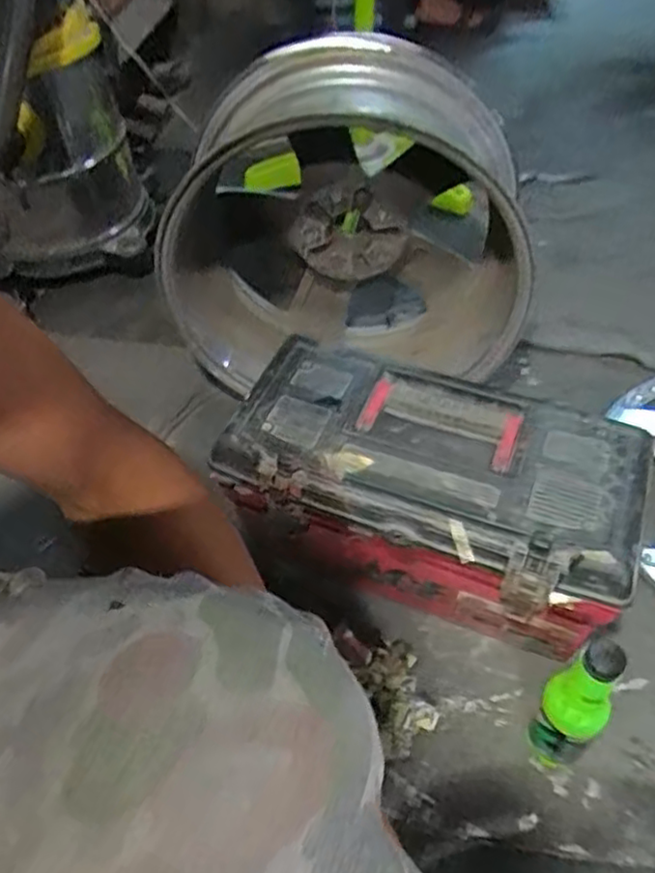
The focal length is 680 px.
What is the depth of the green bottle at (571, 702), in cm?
60.1
